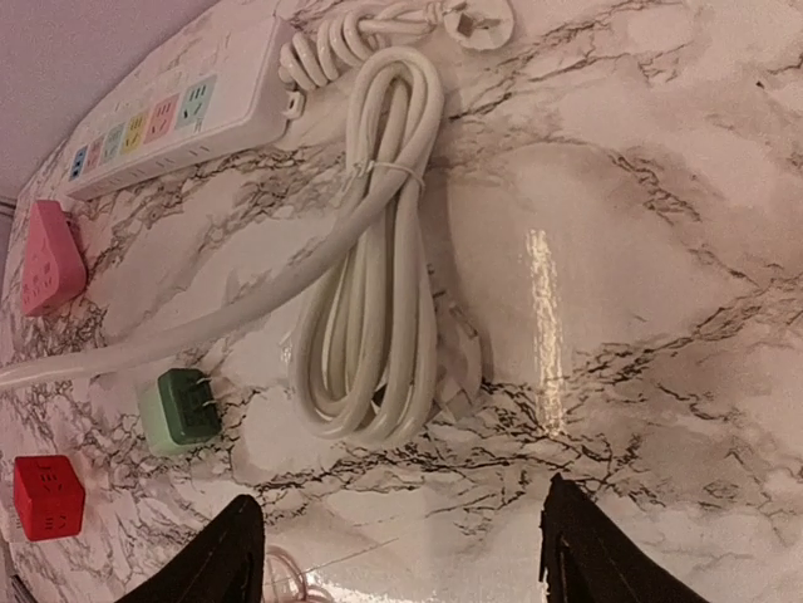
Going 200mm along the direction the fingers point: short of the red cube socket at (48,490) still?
no

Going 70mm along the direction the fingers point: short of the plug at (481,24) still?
yes

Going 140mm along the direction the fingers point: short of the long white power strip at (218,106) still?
yes

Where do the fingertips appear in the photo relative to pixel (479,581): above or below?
above

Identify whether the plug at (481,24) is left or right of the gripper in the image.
right

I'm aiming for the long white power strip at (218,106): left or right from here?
left

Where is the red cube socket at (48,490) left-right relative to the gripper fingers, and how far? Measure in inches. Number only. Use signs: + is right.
-12.1

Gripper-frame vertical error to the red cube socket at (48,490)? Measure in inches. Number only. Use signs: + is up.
-7.4

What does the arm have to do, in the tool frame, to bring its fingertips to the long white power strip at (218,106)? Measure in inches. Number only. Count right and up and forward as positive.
[-4.0, 3.6, 7.4]

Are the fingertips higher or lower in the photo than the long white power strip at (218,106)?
lower

